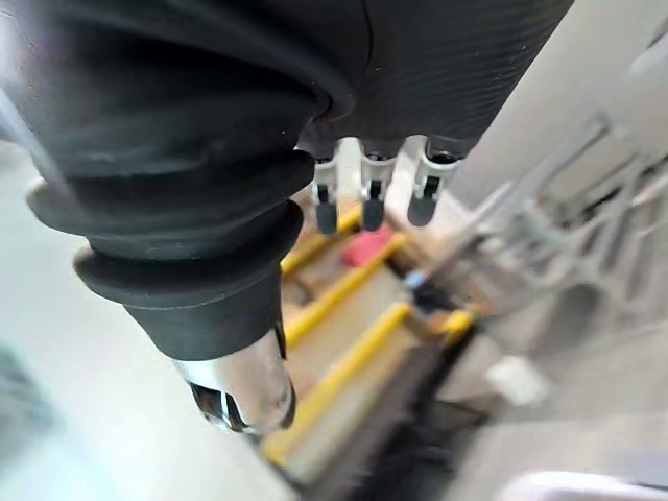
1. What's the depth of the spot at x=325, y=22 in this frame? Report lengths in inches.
1.9 inches.
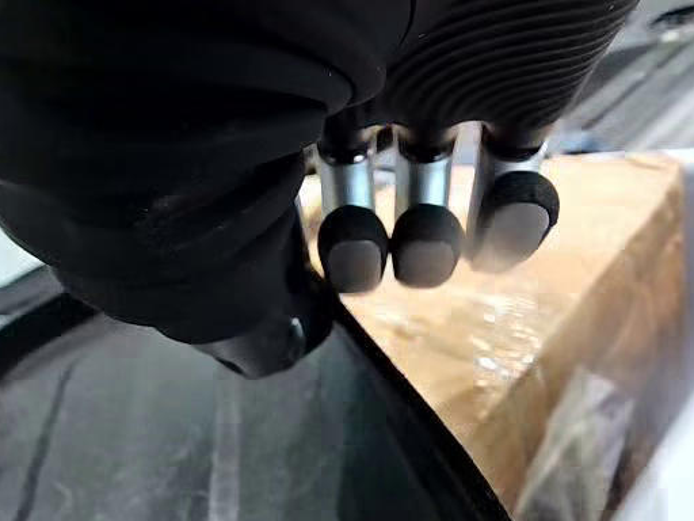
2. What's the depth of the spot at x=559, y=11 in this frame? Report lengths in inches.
2.8 inches.
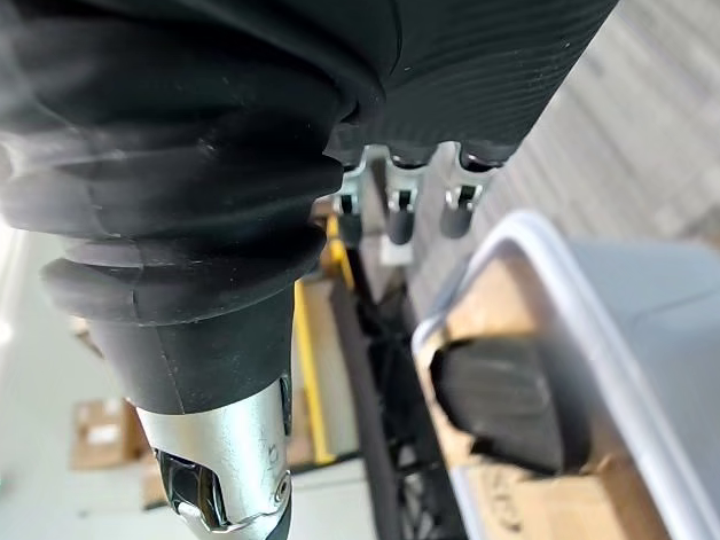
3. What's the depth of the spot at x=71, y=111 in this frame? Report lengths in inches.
1.7 inches.
